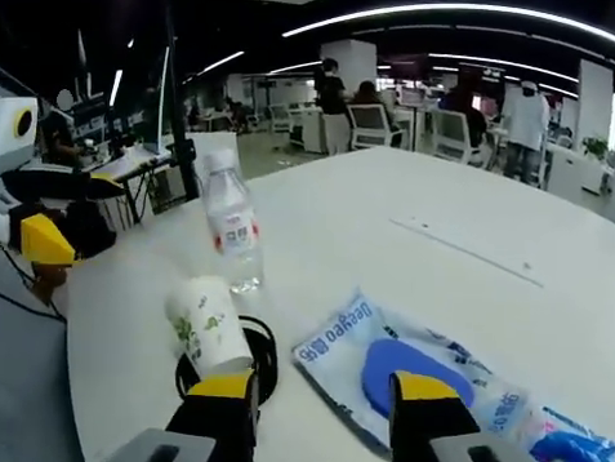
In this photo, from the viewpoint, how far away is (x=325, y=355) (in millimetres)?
234

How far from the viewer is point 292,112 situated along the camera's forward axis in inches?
177.37

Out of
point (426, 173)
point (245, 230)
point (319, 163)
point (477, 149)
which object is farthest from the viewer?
point (477, 149)

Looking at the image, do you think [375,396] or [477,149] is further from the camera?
[477,149]

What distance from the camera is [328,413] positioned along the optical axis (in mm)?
189

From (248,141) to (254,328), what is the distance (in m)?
5.144

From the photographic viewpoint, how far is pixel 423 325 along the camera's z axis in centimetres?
25.9

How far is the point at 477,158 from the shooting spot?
86.97 inches

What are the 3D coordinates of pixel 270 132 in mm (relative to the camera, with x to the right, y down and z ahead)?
(-723, -1899, 4966)

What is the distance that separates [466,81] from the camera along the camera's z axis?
2382 mm

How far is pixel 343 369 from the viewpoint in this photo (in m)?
0.221

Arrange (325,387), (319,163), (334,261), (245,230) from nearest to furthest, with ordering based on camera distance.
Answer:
1. (325,387)
2. (245,230)
3. (334,261)
4. (319,163)

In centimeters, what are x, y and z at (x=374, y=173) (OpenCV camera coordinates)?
(19.0, -16.6, 75.1)

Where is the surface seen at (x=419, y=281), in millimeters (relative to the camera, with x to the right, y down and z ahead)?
(146, 65, 329)

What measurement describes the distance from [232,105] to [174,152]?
4.968m

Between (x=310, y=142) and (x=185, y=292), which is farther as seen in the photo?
(x=310, y=142)

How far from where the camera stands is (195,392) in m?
0.078

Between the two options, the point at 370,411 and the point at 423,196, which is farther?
the point at 423,196

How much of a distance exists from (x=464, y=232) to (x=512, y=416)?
0.352m

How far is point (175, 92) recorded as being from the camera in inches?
23.53

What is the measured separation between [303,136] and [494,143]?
2.947 metres

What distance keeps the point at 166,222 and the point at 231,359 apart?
1.540 ft

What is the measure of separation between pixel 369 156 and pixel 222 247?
2.506 feet
